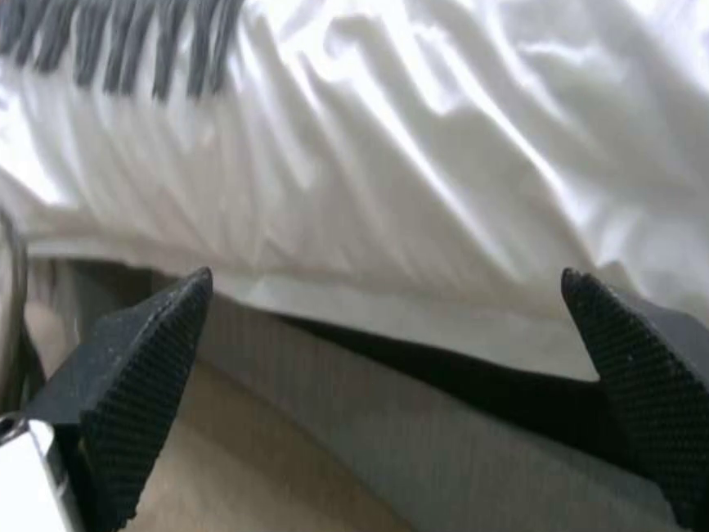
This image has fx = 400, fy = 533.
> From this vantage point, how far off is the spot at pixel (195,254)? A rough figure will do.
53 cm
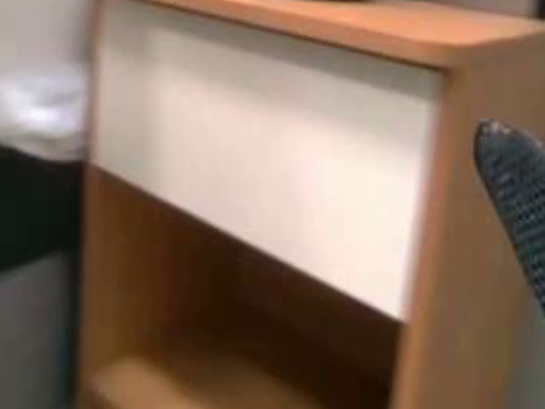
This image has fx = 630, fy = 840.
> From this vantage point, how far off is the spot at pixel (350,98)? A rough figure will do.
54 cm
